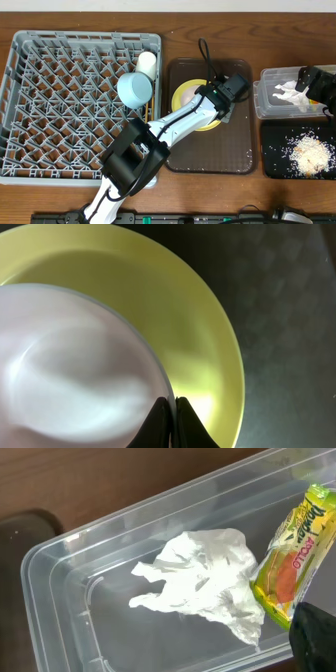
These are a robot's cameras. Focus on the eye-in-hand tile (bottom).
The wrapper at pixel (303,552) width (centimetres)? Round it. 5 centimetres
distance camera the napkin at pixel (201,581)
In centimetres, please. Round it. Around 29 centimetres.
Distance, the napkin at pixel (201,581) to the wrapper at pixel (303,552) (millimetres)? I get 92 millimetres.
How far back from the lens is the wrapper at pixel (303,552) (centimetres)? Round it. Depth: 28 centimetres.
